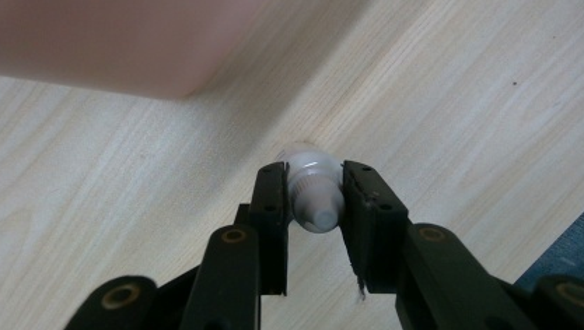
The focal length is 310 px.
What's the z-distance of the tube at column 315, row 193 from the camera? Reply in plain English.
The z-distance from the camera to the tube at column 315, row 193 is 0.093 m.

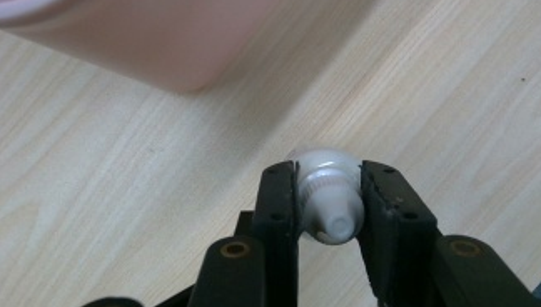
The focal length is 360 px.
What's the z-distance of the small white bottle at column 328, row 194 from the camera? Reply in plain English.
The z-distance from the camera to the small white bottle at column 328, row 194 is 0.093 m.

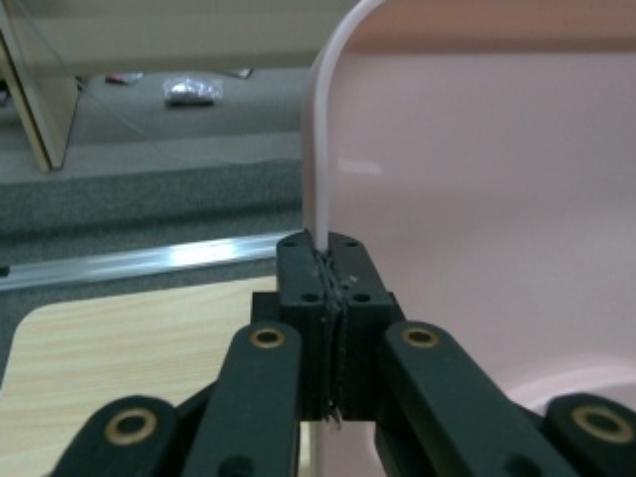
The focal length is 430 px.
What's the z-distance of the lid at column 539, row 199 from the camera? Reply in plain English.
The z-distance from the camera to the lid at column 539, row 199 is 0.193 m.

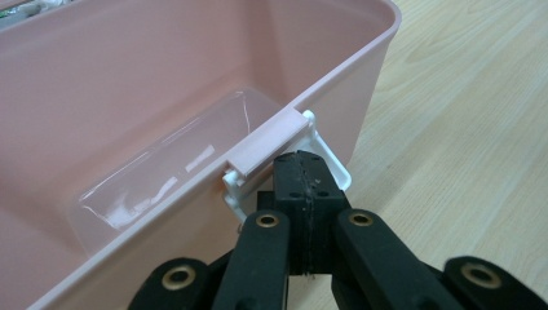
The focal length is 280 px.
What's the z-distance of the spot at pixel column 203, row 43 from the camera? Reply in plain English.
The z-distance from the camera to the spot at pixel column 203, row 43 is 0.242 m.

